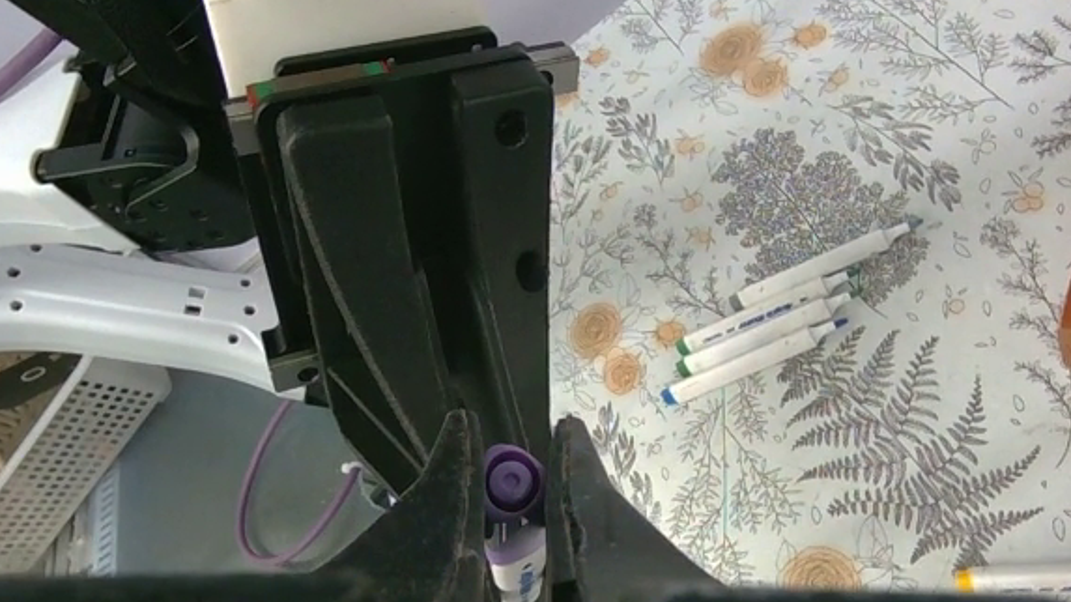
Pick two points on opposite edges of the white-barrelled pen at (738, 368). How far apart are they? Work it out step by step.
Physical size ~ 11.1 cm
Edge pixels: (663, 400), (848, 322)
Size in pixels = sqrt((848 - 663)**2 + (400 - 322)**2) = 201 px
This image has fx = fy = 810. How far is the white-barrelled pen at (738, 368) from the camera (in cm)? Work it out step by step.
Depth = focal length * physical size / size in pixels = 810 * 11.1 / 201 = 44.7 cm
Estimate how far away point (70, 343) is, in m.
0.43
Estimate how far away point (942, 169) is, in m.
0.45
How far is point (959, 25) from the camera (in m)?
0.47
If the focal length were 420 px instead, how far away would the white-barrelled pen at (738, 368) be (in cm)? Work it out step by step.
Depth = focal length * physical size / size in pixels = 420 * 11.1 / 201 = 23.2 cm
